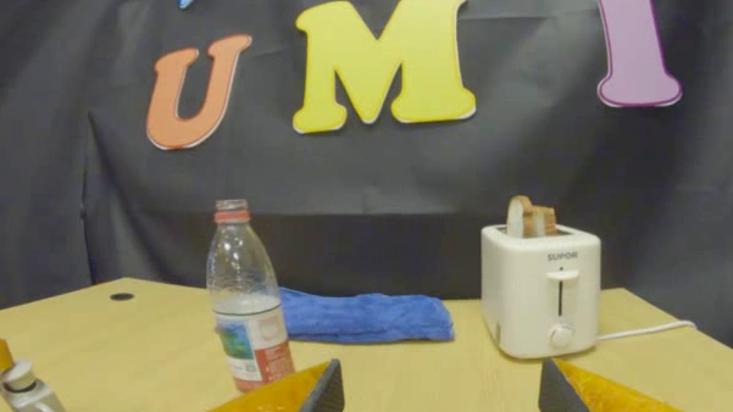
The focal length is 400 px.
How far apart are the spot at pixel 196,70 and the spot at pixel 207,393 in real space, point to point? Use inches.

About 33.4 inches.

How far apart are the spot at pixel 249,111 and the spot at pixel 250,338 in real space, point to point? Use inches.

About 25.2 inches.

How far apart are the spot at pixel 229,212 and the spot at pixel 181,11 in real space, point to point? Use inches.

About 39.3 inches.

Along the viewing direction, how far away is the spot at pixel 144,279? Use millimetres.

About 947 millimetres.

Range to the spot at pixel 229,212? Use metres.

About 0.327 metres.

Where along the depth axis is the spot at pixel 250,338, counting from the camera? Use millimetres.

About 311 millimetres.

